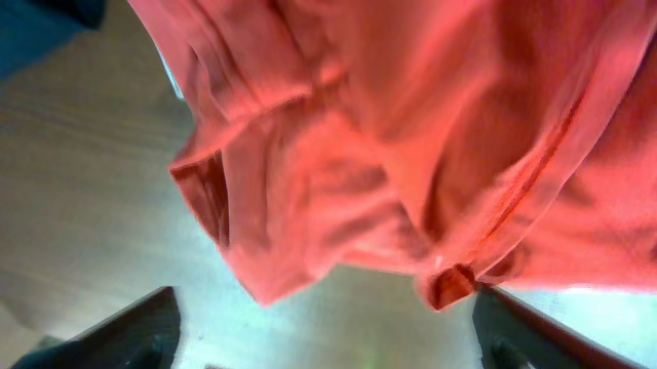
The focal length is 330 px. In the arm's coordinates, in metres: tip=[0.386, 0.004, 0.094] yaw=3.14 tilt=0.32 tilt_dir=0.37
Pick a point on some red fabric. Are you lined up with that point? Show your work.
Red fabric: pixel (423, 144)
Going straight down, the gripper lands at: (380, 164)
Offset right in the picture: about 0.019 m
Offset up in the picture: about 0.017 m
Picture right, in the arm's axes = (cos(yaw), sin(yaw)) = (cos(3.14), sin(3.14)) = (-1.000, 0.002)
Picture up, in the arm's axes = (-sin(yaw), cos(yaw)) = (-0.002, -1.000)
Move = offset right * picture right + offset up * picture up = 0.019 * (-1.000, 0.002) + 0.017 * (-0.002, -1.000) = (-0.019, -0.017) m
Goal = tip + move = (0.386, 0.004) + (-0.019, -0.017) = (0.367, -0.013) m
Length of the move = sqrt((-0.019)^2 + (-0.017)^2) = 0.025 m
Lined up (within 0.02 m)? 0.025 >= 0.02, so no
